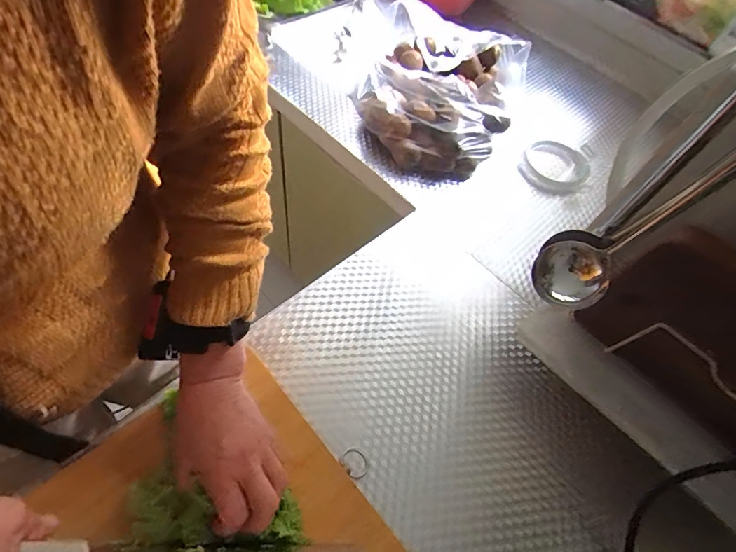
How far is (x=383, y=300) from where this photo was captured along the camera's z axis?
49.2cm

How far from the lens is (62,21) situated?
6.11 inches

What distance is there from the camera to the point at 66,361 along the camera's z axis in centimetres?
29.2

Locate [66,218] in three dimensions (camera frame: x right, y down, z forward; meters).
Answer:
(-0.141, -0.027, 0.193)

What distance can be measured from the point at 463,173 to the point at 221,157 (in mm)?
408

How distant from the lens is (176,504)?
339 millimetres

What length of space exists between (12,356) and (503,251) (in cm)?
50.7

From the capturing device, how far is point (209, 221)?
300 mm

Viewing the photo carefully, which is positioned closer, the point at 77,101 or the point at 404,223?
the point at 77,101

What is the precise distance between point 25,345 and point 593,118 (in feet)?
2.643

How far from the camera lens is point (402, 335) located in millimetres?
474

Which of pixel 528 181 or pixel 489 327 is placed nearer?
pixel 489 327

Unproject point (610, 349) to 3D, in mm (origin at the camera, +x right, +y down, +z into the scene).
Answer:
(267, 81, 453)

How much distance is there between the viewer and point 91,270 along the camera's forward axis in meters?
0.273

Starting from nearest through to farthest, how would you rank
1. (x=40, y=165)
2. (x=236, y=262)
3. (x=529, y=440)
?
(x=40, y=165) → (x=236, y=262) → (x=529, y=440)

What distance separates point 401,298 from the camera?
1.615 feet

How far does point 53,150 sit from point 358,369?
1.115ft

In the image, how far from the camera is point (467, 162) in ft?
1.967

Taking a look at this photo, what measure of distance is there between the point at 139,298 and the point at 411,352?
27.8cm

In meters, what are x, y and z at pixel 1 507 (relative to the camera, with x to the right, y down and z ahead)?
(-0.218, 0.138, 0.245)

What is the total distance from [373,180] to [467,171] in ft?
0.454

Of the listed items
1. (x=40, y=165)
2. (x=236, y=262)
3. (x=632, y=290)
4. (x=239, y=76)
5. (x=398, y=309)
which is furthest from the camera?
(x=398, y=309)

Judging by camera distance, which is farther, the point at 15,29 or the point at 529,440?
the point at 529,440
